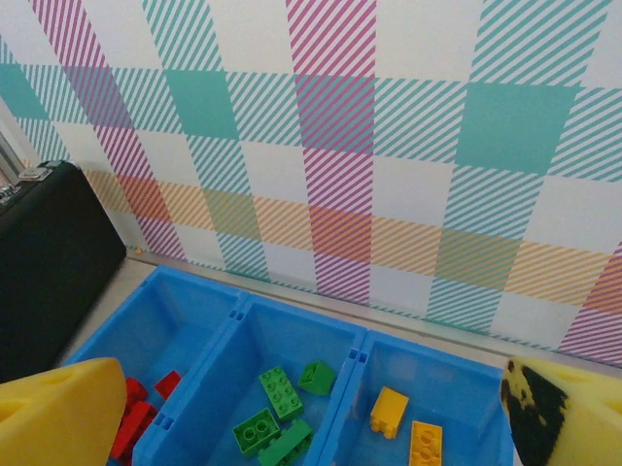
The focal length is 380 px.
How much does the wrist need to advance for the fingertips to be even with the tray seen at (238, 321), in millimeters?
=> ~292 millimeters
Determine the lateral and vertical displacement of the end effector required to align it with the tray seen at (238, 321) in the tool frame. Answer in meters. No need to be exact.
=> left 0.08 meters, then down 0.22 meters
